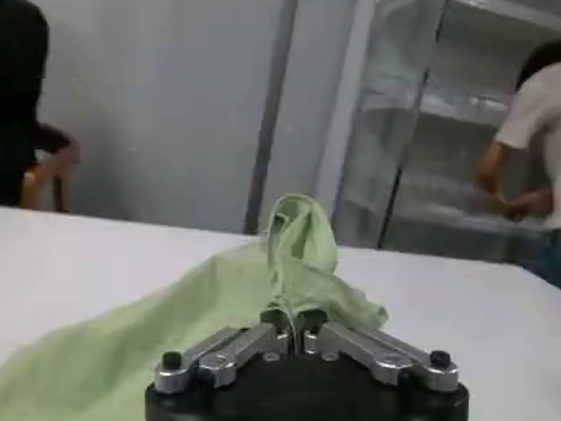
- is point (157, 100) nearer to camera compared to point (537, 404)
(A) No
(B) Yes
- A
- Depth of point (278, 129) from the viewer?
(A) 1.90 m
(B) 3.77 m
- A
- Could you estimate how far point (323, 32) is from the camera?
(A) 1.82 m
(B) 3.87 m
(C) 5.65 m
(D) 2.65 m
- A
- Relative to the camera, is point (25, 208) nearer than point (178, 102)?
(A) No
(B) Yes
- B
